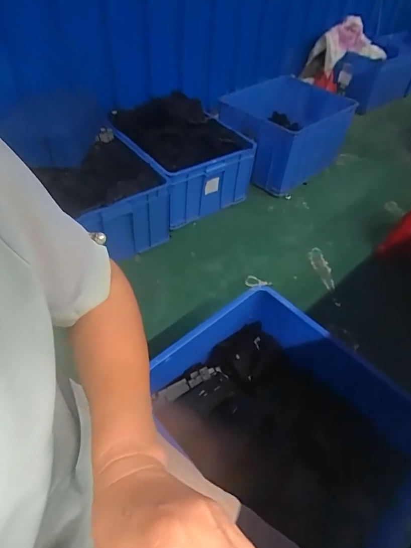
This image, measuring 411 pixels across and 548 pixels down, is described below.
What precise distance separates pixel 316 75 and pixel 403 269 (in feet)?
4.605

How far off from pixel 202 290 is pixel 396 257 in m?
0.783

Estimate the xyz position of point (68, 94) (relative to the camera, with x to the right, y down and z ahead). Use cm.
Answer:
(-55.3, -72.4, 150.1)

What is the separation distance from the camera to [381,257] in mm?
1519

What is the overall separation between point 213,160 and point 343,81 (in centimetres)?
132.5

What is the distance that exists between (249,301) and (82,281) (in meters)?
0.740

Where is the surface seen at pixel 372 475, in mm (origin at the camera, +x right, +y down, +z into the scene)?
(381, 462, 850)

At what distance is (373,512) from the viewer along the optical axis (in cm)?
81.4

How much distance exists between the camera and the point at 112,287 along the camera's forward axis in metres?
0.387

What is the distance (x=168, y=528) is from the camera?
19.8cm

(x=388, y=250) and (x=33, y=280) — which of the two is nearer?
(x=33, y=280)

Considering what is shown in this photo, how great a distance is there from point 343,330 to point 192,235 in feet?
2.342

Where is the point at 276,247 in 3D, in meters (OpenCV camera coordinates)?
(0.312, -0.116, 1.628)

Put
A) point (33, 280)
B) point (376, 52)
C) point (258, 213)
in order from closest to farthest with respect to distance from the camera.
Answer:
point (33, 280)
point (258, 213)
point (376, 52)

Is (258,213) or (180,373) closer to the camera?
(180,373)

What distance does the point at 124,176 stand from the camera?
132.8cm

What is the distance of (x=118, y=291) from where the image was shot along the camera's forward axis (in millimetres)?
387

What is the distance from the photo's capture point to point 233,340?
1.035 metres

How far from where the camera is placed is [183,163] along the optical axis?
1.397 meters

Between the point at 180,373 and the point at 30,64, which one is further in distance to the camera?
the point at 30,64

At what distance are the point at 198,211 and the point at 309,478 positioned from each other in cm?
111.1

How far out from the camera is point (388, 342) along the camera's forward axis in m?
1.186

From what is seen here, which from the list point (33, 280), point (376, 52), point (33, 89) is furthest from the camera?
point (376, 52)
